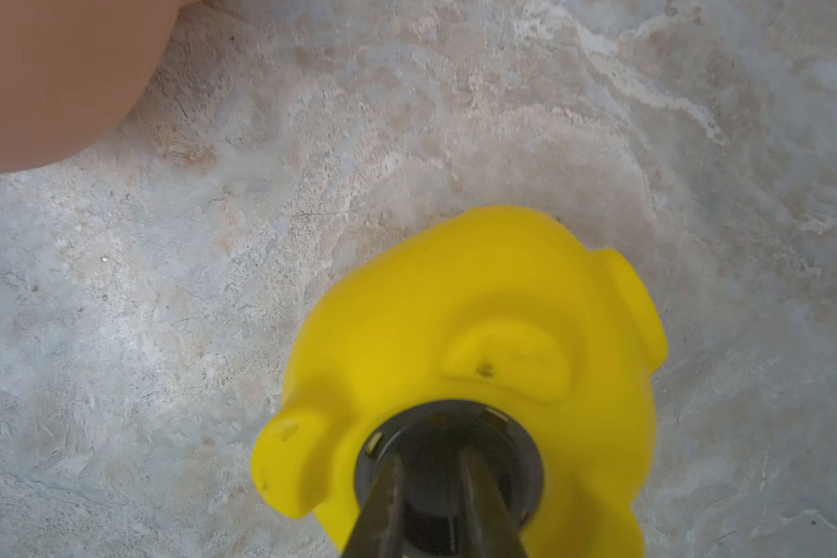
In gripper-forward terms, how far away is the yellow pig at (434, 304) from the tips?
Around 21 mm
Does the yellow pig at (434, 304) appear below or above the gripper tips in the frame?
Above
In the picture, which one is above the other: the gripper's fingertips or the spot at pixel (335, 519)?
The gripper's fingertips
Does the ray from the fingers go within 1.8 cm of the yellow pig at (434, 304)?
No
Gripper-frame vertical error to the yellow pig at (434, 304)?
Up: 29 mm
